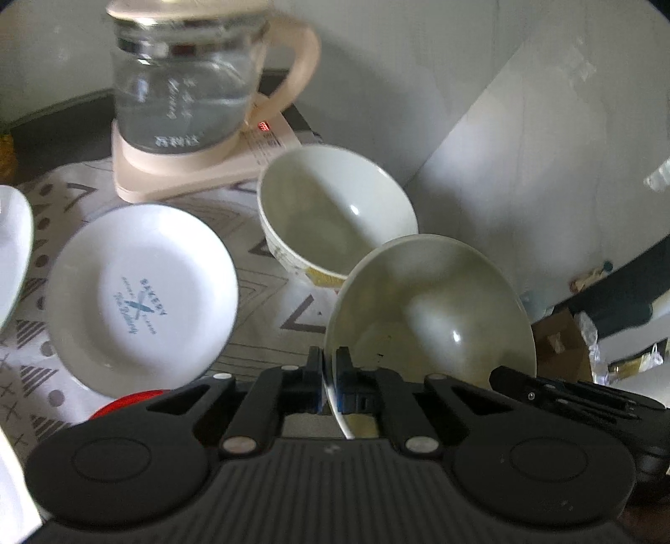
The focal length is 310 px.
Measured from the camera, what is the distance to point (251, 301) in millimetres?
280

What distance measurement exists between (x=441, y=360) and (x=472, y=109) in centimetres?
81.2

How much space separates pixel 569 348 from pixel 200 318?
4.386 feet

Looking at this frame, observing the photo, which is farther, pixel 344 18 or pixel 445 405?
pixel 344 18

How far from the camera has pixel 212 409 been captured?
2.92 inches

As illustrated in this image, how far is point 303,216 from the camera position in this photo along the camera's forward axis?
34.2 cm

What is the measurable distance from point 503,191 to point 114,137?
0.881 m

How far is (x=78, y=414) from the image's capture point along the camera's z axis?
6.94 inches

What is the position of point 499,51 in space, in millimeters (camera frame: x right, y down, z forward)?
(414, -564, 528)

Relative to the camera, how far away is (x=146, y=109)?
207 millimetres

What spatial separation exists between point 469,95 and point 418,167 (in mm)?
317

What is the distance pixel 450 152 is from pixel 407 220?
2.301 ft

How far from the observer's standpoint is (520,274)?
0.779 metres

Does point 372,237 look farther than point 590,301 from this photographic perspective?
No

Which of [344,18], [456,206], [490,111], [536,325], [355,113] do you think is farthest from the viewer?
[536,325]

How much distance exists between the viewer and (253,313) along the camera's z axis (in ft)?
0.901

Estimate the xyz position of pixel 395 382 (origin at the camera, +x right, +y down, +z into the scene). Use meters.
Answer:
(0.020, 0.033, 0.095)

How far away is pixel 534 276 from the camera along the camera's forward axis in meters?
0.742

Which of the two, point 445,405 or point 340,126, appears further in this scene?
point 340,126

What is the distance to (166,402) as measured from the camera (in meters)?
0.074

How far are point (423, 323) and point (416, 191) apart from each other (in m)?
0.892

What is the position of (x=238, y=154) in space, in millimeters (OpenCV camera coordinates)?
(-105, -143, 324)

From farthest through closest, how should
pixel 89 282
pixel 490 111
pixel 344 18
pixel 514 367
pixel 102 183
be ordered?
pixel 490 111 > pixel 344 18 > pixel 102 183 > pixel 89 282 > pixel 514 367
